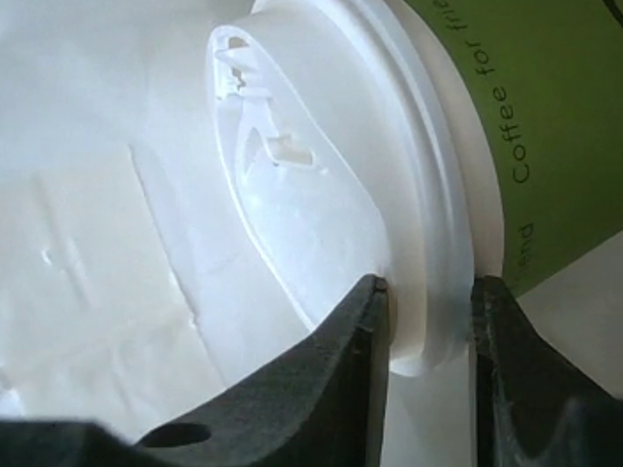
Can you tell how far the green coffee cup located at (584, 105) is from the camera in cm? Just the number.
14.7

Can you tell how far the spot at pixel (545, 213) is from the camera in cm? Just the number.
14.8

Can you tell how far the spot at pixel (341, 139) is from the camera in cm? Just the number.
13.8

